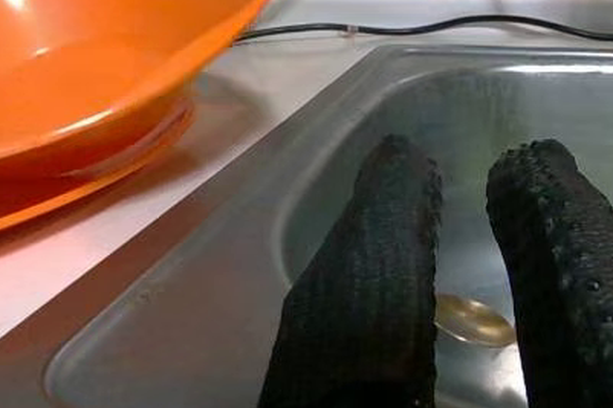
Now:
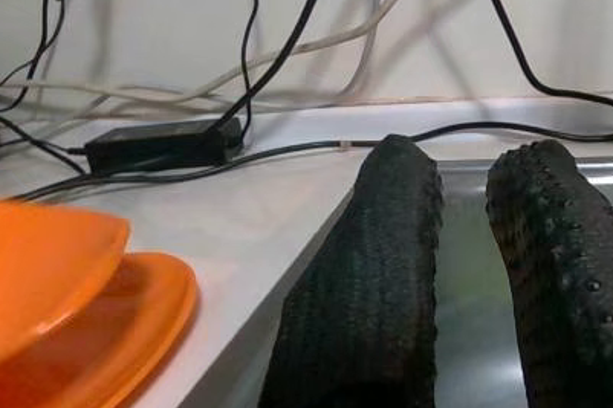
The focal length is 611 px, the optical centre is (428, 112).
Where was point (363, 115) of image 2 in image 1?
[371, 2]
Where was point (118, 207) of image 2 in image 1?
hidden
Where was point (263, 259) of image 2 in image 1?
[269, 105]
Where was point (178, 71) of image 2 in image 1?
out of view
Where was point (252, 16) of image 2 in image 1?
out of view
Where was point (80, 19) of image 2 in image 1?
out of view
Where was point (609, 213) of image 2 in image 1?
on the gripper
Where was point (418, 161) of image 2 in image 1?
on the gripper
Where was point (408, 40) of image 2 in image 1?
out of view
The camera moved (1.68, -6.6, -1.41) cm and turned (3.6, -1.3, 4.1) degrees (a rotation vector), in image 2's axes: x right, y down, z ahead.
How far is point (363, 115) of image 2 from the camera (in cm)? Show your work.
In image 1: (371, 2)
Lens distortion: small
With the camera's turn undone = (371, 2) rotated by (-3.6, 1.3, -4.1) degrees = (379, 45)
Parallax in y = 45 − 115 = -70 px
Pixels from centre = 45 − 112 = -67 px
Depth = (focal length × move down − pixels from centre × move ahead) ÷ parallax = (611 × (-6.6) − (-67) × (-1.41)) ÷ (-70) = (-4032.6 − 94.47) ÷ (-70) = -4127.07 ÷ (-70) = 59.0 cm
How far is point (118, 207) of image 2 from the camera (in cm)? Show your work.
In image 1: hidden, so can't triangulate
Estimated depth ≈ 48.7 cm
